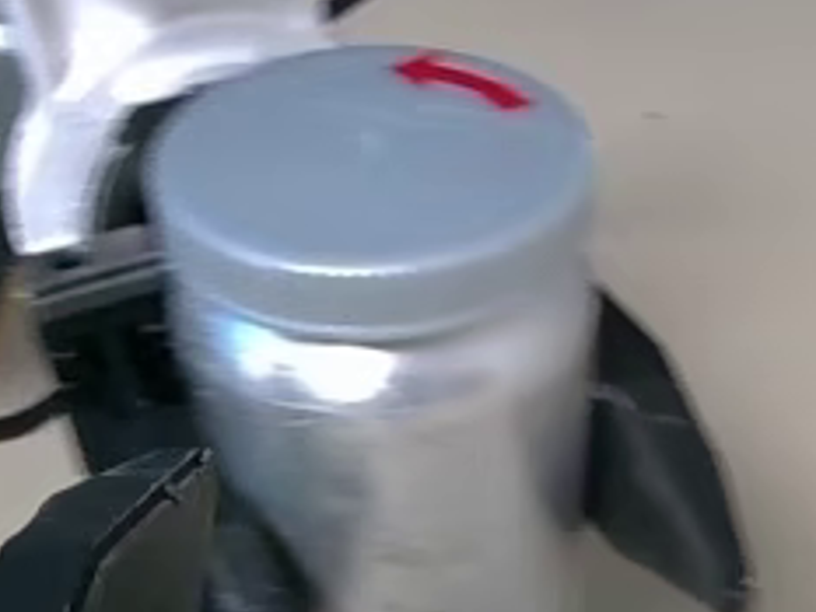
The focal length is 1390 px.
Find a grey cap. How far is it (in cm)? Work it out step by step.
Pixel: (355, 190)
Endpoints: (148, 192), (590, 192)
Span in the image = 590 - 148 = 442 px
Physical span ≈ 4.9 cm
Depth = focal length × physical span / span in the image = 1390 × 4.9 / 442 = 15.4 cm
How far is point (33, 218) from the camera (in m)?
0.215
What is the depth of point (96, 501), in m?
0.106
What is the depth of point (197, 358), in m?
0.160
